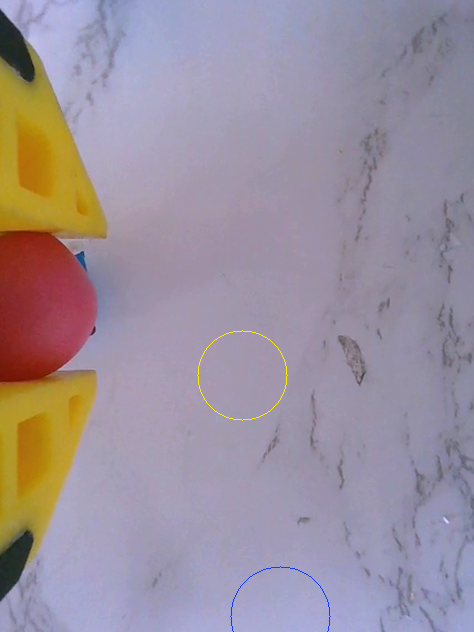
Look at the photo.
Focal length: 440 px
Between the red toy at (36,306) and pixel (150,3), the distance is 0.09 meters.
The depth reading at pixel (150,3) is 0.11 meters.
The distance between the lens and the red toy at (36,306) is 0.07 meters.
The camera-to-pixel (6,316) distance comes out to 0.07 meters.
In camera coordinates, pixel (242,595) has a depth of 0.13 meters.
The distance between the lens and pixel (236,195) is 0.12 meters.
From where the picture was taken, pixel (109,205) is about 0.12 meters away.
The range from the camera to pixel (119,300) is 0.12 meters.
